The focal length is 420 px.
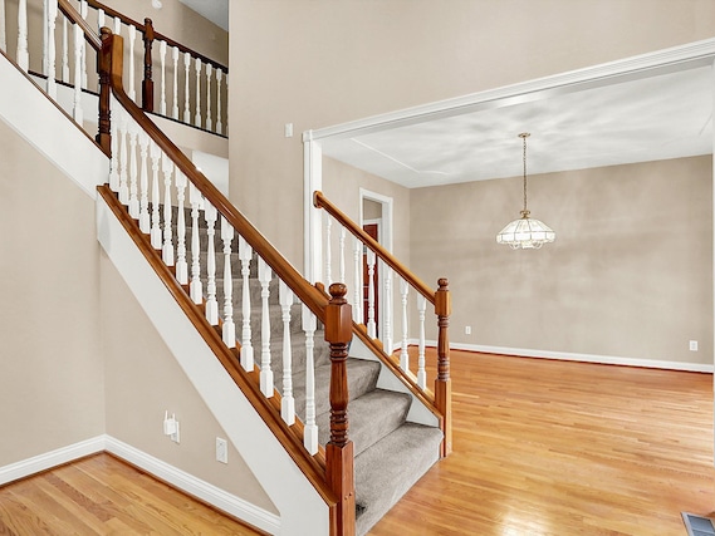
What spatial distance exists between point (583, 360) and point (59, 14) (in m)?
7.02

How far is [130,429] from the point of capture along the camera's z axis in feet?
8.49

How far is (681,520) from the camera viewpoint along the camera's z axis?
203 cm

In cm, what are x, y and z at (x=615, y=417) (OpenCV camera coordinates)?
(213, 124, 343)

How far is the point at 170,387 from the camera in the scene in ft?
7.55

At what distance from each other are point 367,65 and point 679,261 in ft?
14.6

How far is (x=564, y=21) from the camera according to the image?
2395mm

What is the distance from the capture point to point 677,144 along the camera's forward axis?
445 cm

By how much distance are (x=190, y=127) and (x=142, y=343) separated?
2.79 m

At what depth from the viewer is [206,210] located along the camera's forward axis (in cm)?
224

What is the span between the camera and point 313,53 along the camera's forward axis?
11.0 feet

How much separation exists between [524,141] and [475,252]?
218cm

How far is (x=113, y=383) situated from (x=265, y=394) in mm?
1385

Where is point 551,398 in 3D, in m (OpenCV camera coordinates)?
(1.84, 1.24, 3.94)

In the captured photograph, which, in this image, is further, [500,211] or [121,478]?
[500,211]

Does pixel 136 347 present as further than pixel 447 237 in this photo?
No

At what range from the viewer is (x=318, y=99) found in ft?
10.9

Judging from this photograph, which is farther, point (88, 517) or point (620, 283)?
point (620, 283)

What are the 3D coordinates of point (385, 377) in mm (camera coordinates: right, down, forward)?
(192, 756, 2880)

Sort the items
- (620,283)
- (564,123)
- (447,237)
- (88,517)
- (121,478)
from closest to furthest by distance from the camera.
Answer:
(88,517) < (121,478) < (564,123) < (620,283) < (447,237)

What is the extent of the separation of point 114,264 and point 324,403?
1.58 metres

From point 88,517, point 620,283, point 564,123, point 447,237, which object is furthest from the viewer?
point 447,237

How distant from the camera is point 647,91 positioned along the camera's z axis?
3089 mm
